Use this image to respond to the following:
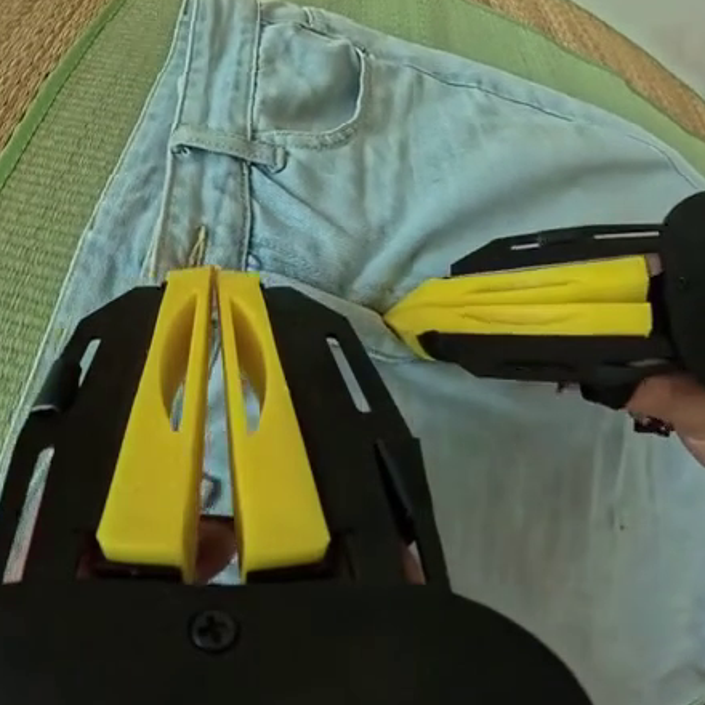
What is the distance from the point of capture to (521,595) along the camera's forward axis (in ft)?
0.810

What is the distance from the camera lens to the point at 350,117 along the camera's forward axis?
0.310m

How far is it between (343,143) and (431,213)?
7.9 cm

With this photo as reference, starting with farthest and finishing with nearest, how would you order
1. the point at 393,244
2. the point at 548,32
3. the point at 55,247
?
the point at 548,32, the point at 393,244, the point at 55,247

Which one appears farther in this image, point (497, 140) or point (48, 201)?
point (497, 140)

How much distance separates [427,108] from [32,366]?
1.166 ft

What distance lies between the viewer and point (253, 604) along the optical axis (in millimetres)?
54

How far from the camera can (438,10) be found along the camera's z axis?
45.7cm

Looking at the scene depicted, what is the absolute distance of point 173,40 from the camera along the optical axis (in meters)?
0.292

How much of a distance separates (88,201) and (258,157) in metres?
0.112

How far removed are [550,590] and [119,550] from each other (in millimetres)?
279

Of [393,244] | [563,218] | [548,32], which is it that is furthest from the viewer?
[548,32]

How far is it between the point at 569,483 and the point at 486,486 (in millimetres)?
71

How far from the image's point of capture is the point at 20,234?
20.4 centimetres

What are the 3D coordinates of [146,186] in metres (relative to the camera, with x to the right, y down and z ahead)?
(-0.122, -0.101, 0.240)

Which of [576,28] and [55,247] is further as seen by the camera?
[576,28]

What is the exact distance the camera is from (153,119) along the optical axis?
0.848 feet

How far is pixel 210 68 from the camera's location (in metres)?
0.271

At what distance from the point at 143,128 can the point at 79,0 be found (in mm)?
196

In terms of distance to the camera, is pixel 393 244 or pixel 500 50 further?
pixel 500 50

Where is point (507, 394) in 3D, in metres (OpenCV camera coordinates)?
(0.098, 0.027, 0.285)

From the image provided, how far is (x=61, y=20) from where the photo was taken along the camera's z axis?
0.260m

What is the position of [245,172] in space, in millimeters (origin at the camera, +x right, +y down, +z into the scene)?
(-63, -113, 262)
